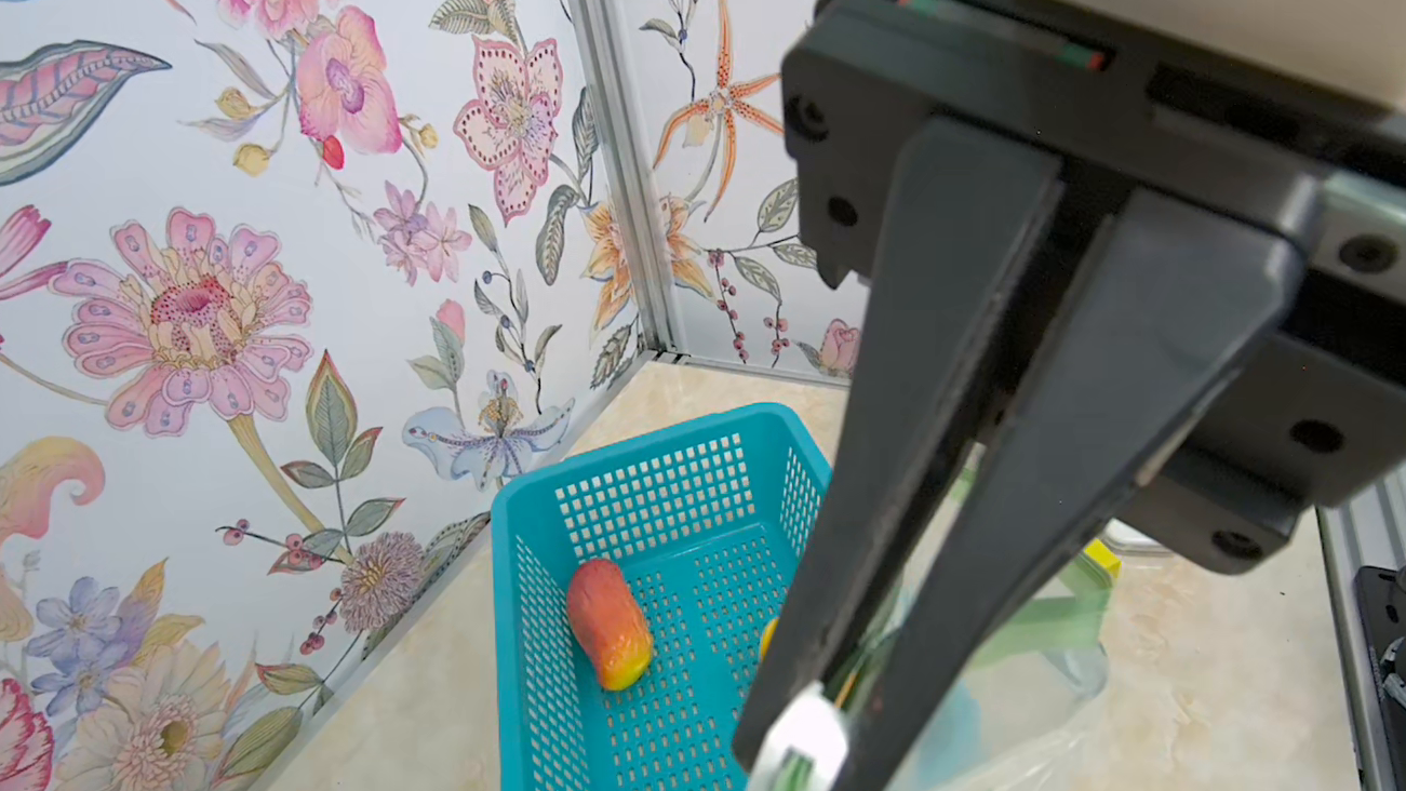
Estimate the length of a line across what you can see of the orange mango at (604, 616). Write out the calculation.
Real span ≈ 10.3 cm
Edges: (579, 567), (638, 680)
Span in pixels = √((638 − 579)² + (680 − 567)²) = 127 px
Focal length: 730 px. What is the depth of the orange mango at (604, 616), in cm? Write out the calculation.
Depth = focal length × real span / span in pixels = 730 × 10.3 / 127 = 59.2 cm
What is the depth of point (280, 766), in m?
0.577
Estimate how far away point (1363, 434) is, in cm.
9.8
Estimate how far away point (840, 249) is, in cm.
12.9
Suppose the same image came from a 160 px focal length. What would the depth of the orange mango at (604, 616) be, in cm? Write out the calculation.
Depth = focal length × real span / span in pixels = 160 × 10.3 / 127 = 13.0 cm
